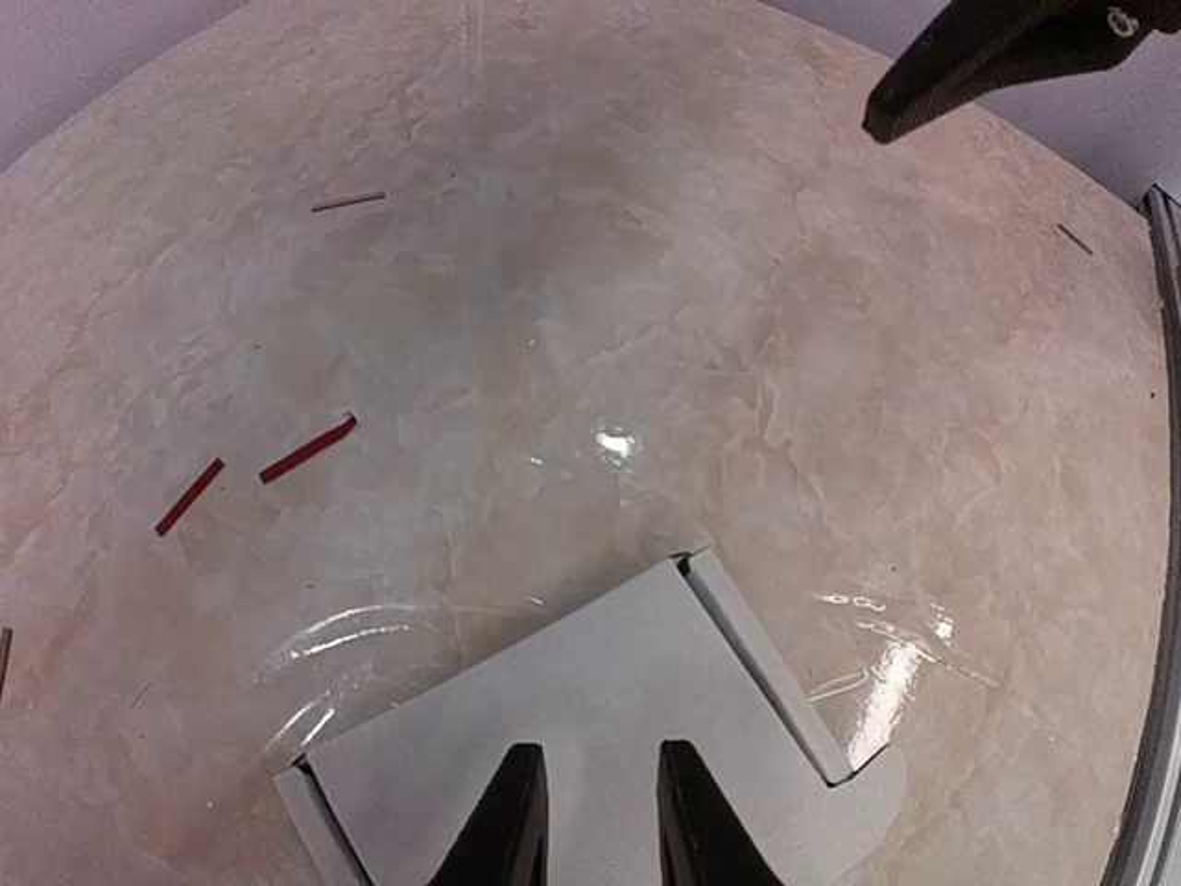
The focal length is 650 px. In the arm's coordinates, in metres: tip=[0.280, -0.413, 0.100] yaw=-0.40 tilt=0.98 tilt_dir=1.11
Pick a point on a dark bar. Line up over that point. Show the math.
Dark bar: pixel (203, 480)
Going straight down, the gripper lands at: (577, 775)
Gap right in the image ≈ -0.132 m
Gap up in the image ≈ 0.090 m
Image right, in the arm's axes = (cos(yaw), sin(yaw)) = (cos(-0.40), sin(-0.40)) = (0.921, -0.389)
Image up, in the arm's axes = (-sin(yaw), cos(yaw)) = (0.389, 0.921)
Move = gap right * image right + gap up * image up = -0.132 * (0.921, -0.389) + 0.090 * (0.389, 0.921) = (-0.087, 0.134) m
Goal = tip + move = (0.280, -0.413) + (-0.087, 0.134) = (0.193, -0.279) m
Distance to move = sqrt((-0.087)^2 + 0.134^2) = 0.160 m
Lined up before moving (within 0.02 m)? 0.160 >= 0.02, so no
